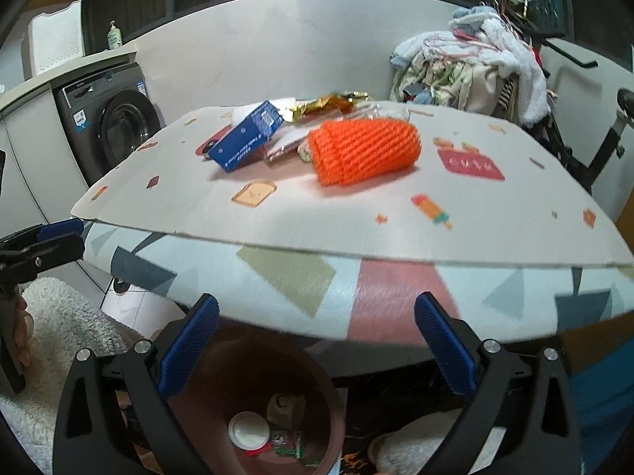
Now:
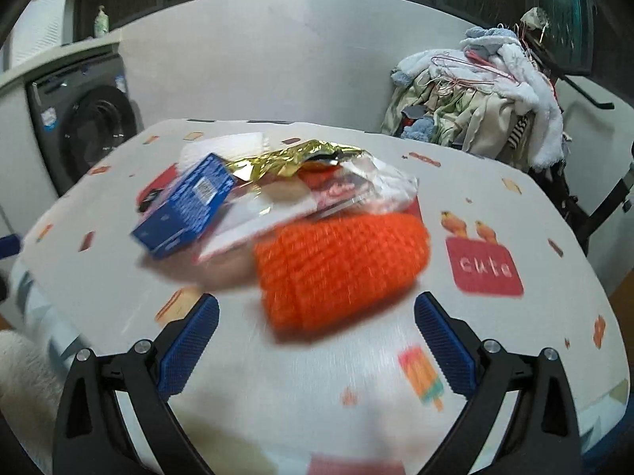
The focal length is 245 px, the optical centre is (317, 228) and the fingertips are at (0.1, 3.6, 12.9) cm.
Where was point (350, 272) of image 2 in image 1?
[374, 144]
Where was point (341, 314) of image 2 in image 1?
[369, 171]
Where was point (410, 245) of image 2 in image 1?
[411, 135]
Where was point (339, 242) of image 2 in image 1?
[364, 129]
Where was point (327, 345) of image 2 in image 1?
[361, 196]
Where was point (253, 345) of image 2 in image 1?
[309, 199]
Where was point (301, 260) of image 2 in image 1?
[342, 137]
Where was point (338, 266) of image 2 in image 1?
[366, 140]
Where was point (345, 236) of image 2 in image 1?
[367, 127]
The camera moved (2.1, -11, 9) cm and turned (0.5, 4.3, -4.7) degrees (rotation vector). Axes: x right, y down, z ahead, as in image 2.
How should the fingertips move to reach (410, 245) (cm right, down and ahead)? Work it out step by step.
Same point in image 1: (411, 135)
Lens distortion: too large to triangulate
Estimated depth ≈ 16.4 cm
Right of the camera ≈ 6.6 cm
Down from the camera ≈ 1.2 cm
Offset = (right, down, depth) − fingertips = (6.6, 1.2, 16.4) − (0.1, 3.6, 12.9) = (6.5, -2.4, 3.5) cm
Would closing now pinch that exact spot? no
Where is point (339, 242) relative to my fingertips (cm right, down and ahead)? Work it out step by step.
Same point in image 1: (364, 129)
Lens distortion: too large to triangulate
Estimated depth ≈ 15.0 cm
Right of the camera = (x − centre x) × depth / focal length = (339 − 317) × 15.0 / 245 = 1.3 cm
Down from the camera = (y − centre y) × depth / focal length = (242 − 228) × 15.0 / 245 = 0.9 cm
Offset = (right, down, depth) − fingertips = (1.3, 0.9, 15.0) − (0.1, 3.6, 12.9) = (1.2, -2.7, 2.1) cm
Would closing now pinch that exact spot? no
